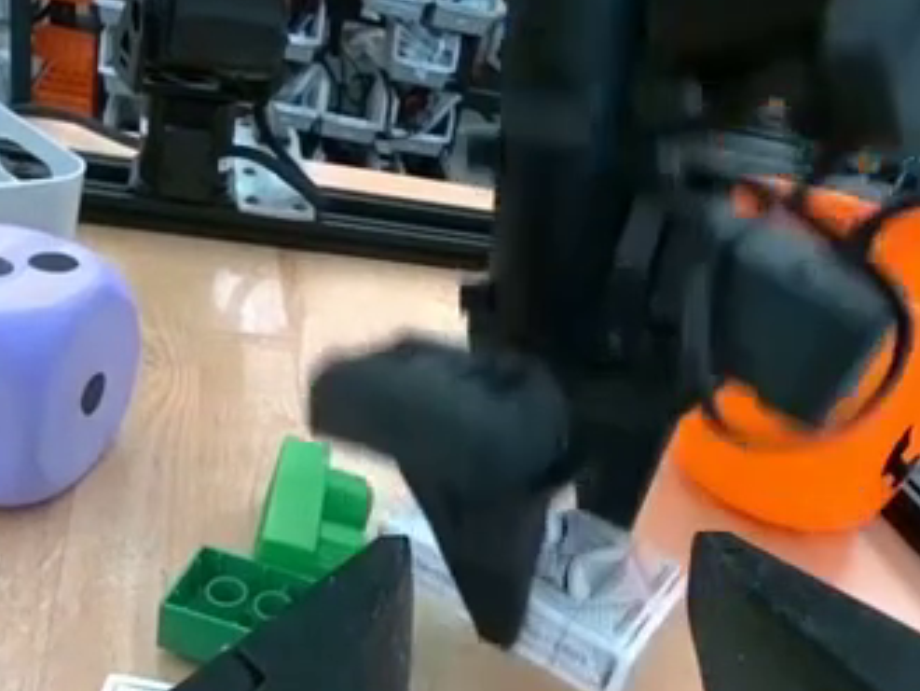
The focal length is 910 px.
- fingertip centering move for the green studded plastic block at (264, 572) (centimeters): left by 7.5, then down by 9.8
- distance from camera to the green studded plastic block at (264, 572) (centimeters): 29.9
